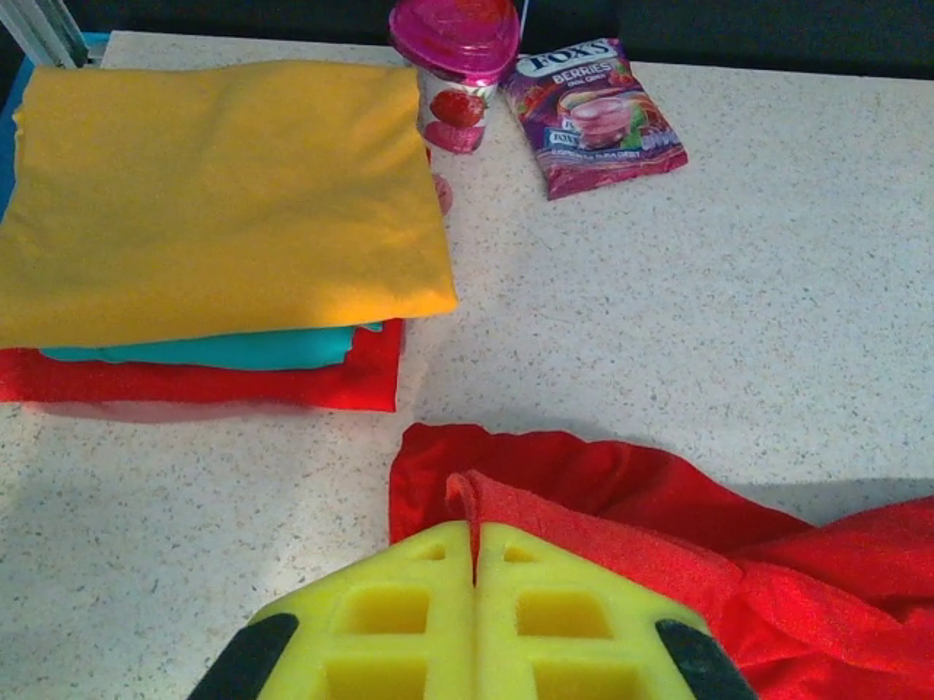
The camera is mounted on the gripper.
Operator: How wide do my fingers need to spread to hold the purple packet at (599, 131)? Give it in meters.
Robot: 0.111 meters
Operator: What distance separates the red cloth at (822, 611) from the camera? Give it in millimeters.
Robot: 309 millimeters
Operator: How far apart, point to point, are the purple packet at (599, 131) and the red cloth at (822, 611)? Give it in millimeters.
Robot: 377 millimeters
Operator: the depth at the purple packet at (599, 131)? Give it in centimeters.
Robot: 47.6 centimeters
